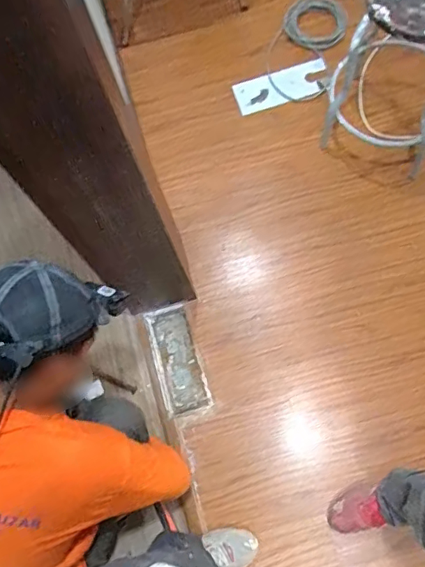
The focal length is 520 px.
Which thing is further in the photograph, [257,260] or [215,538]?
[257,260]

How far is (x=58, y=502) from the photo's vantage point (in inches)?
33.67

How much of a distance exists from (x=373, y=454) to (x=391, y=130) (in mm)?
1071

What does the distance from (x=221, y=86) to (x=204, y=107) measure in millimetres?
97

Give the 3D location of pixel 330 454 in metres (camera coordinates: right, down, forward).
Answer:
(0.317, 0.460, 1.349)

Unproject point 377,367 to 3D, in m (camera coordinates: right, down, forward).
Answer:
(0.467, 0.238, 1.431)

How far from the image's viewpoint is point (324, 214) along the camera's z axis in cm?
160.2

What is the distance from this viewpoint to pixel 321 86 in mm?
1778

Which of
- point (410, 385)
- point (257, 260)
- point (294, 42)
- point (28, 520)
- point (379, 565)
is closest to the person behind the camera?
point (28, 520)

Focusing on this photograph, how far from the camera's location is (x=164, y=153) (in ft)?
5.79

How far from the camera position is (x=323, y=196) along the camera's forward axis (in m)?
1.62

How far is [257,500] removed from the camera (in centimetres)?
132.7

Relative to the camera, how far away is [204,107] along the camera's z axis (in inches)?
70.95

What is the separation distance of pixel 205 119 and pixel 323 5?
22.95 inches

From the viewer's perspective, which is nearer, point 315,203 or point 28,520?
point 28,520

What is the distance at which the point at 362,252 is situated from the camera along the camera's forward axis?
1.54 m

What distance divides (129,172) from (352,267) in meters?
0.71

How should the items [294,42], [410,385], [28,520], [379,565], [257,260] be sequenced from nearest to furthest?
1. [28,520]
2. [379,565]
3. [410,385]
4. [257,260]
5. [294,42]

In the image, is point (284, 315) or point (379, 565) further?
point (284, 315)

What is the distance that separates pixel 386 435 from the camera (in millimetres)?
1354

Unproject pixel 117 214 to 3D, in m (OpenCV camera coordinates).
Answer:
(-0.243, -0.177, 1.345)

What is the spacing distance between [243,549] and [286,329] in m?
0.60

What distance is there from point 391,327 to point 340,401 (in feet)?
0.87
